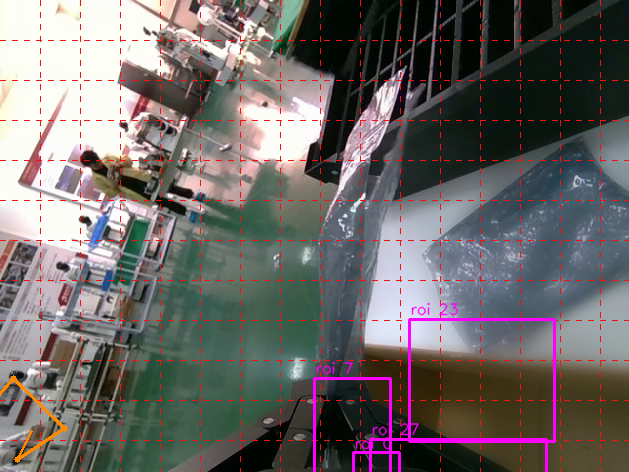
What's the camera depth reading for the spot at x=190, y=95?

About 6.719m

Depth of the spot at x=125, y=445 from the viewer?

About 4.650m

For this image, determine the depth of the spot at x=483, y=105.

About 0.415m

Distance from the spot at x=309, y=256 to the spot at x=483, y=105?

About 2.112m

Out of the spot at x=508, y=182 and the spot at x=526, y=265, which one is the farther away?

The spot at x=508, y=182

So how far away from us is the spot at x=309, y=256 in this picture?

About 2.498m

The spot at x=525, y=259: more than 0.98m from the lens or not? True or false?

False

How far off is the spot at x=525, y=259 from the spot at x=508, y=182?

About 0.116m

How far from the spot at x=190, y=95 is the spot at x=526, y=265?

About 7.161m

